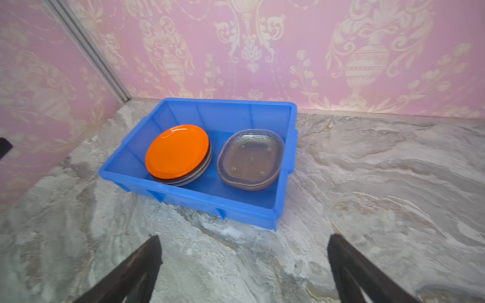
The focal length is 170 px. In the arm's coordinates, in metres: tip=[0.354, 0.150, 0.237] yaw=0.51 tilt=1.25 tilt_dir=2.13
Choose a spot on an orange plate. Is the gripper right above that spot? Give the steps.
Orange plate: pixel (177, 150)
Spot straight below the gripper: (266, 298)
Offset right in the picture ≈ -0.200 m
Offset up in the picture ≈ 0.271 m
Picture right, in the arm's axes = (cos(yaw), sin(yaw)) = (cos(0.51), sin(0.51)) = (0.873, 0.488)
Picture up, in the arm's axes = (-sin(yaw), cos(yaw)) = (-0.488, 0.873)
Move = offset right · picture right + offset up · picture up = -0.200 · (0.873, 0.488) + 0.271 · (-0.488, 0.873) = (-0.307, 0.139) m
New position = tip + move = (0.354, 0.150) + (-0.307, 0.139) = (0.047, 0.289) m
Length of the move = √((-0.307)² + 0.139²) = 0.337 m
Lined up (within 0.02 m)? 0.337 ≥ 0.02, so no
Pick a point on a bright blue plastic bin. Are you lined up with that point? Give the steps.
Bright blue plastic bin: pixel (223, 117)
Spot straight below the gripper: (266, 298)
Offset right in the picture ≈ -0.078 m
Offset up in the picture ≈ 0.334 m
Picture right, in the arm's axes = (cos(yaw), sin(yaw)) = (cos(0.51), sin(0.51)) = (0.873, 0.488)
Picture up, in the arm's axes = (-sin(yaw), cos(yaw)) = (-0.488, 0.873)
Move = offset right · picture right + offset up · picture up = -0.078 · (0.873, 0.488) + 0.334 · (-0.488, 0.873) = (-0.231, 0.254) m
New position = tip + move = (0.354, 0.150) + (-0.231, 0.254) = (0.123, 0.404) m
Length of the move = √((-0.231)² + 0.254²) = 0.343 m
Lined up (within 0.02 m)? 0.343 ≥ 0.02, so no
